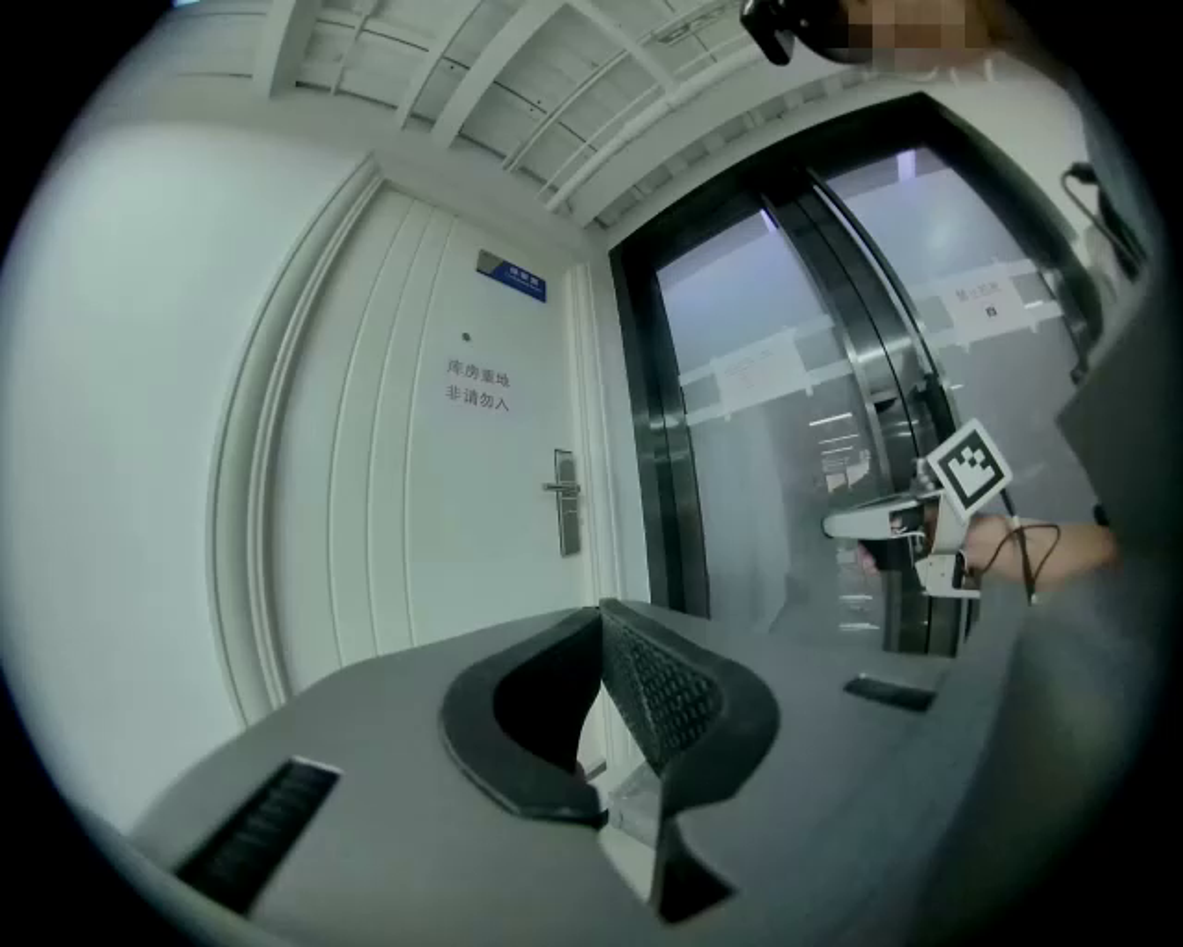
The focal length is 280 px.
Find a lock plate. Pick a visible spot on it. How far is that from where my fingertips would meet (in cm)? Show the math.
Where the fingertips would meet: pixel (613, 598), depth ≈ 11.0 cm
Lock plate: pixel (566, 504), depth ≈ 87.5 cm
Forward = object depth − fingertip depth = 87.5 − 11.0 = 76.5 cm
Right of the fingertips ≈ -9.7 cm
Down from the fingertips ≈ 5.2 cm
Distance = √(forward² + right² + down²) = √(76.5² + (-9.7)² + 5.2²) = 77.3 cm
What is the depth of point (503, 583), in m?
0.68
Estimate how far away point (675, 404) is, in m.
1.18
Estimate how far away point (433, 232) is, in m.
0.67
